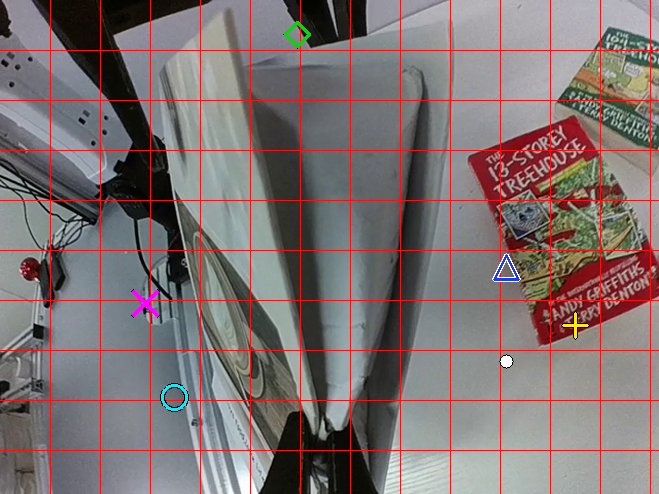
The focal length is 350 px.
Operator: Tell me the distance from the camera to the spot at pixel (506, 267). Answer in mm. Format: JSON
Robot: {"answer_mm": 289}
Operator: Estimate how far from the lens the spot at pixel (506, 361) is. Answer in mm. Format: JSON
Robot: {"answer_mm": 259}
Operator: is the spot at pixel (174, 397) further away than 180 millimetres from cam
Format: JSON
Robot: {"answer": true}
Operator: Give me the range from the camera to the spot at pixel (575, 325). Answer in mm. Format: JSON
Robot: {"answer_mm": 230}
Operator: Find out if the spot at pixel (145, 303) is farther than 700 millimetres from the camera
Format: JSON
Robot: {"answer": false}
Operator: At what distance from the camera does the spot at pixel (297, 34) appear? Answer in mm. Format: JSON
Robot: {"answer_mm": 481}
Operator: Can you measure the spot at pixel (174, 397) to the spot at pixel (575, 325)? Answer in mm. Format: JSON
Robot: {"answer_mm": 420}
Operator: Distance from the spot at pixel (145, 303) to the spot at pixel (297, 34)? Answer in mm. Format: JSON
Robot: {"answer_mm": 460}
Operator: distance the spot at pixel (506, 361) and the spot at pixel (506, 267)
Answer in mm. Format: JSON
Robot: {"answer_mm": 84}
